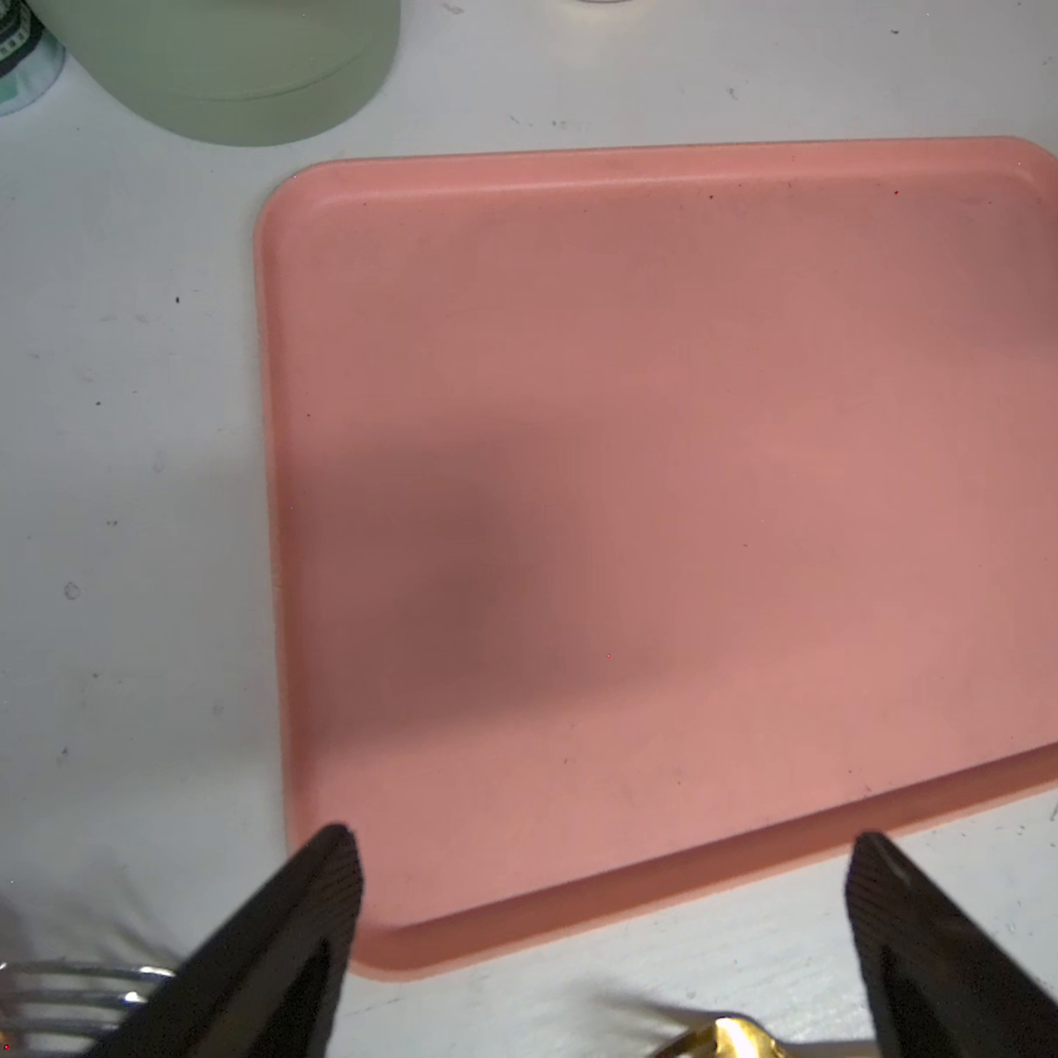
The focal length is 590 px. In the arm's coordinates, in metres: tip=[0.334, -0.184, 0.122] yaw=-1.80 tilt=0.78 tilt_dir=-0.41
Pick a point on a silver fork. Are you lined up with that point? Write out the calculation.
Silver fork: at (63, 1001)
Spot straight below the gripper: (553, 780)
Error right in the picture ≈ -0.135 m
Error up in the picture ≈ -0.052 m
Picture right, in the arm's axes = (cos(yaw), sin(yaw)) = (cos(-1.80), sin(-1.80)) = (-0.227, -0.974)
Picture up, in the arm's axes = (-sin(yaw), cos(yaw)) = (0.974, -0.227)
Move = error right × picture right + error up × picture up = -0.135 × (-0.227, -0.974) + (-0.052) × (0.974, -0.227) = (-0.020, 0.143) m
Goal = tip + move = (0.334, -0.184) + (-0.020, 0.143) = (0.314, -0.041) m
Distance to move = √((-0.020)² + 0.143²) = 0.144 m
Lined up (within 0.02 m)? 0.144 ≥ 0.02, so no
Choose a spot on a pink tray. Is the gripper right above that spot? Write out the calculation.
Pink tray: at (756, 556)
Spot straight below the gripper: (553, 780)
Error right in the picture ≈ 0.077 m
Error up in the picture ≈ 0.074 m
Picture right, in the arm's axes = (cos(yaw), sin(yaw)) = (cos(-1.80), sin(-1.80)) = (-0.227, -0.974)
Picture up, in the arm's axes = (-sin(yaw), cos(yaw)) = (0.974, -0.227)
Move = error right × picture right + error up × picture up = 0.077 × (-0.227, -0.974) + 0.074 × (0.974, -0.227) = (0.055, -0.092) m
Goal = tip + move = (0.334, -0.184) + (0.055, -0.092) = (0.389, -0.276) m
Distance to move = √(0.055² + (-0.092)²) = 0.107 m
Lined up (within 0.02 m)? 0.107 ≥ 0.02, so no
